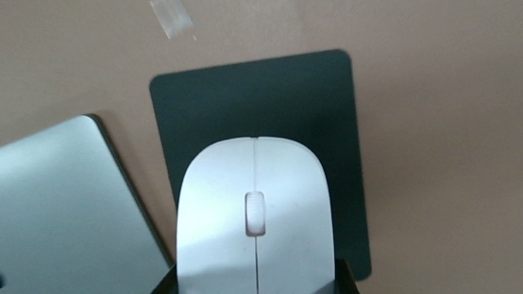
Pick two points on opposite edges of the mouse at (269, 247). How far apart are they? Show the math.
Physical size ~ 5.8 cm
Edges: (177, 249), (332, 246)
Size in the image = sqrt((332 - 177)**2 + (249 - 246)**2) = 155 px
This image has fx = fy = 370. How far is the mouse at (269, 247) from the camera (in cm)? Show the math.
Distance from the camera = focal length * physical size / size in the image = 370 * 5.8 / 155 = 13.8 cm
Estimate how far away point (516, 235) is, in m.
0.318
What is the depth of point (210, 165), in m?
0.137
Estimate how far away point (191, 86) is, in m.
0.291
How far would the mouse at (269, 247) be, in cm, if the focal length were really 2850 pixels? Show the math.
Distance from the camera = focal length * physical size / size in the image = 2850 * 5.8 / 155 = 106.6 cm
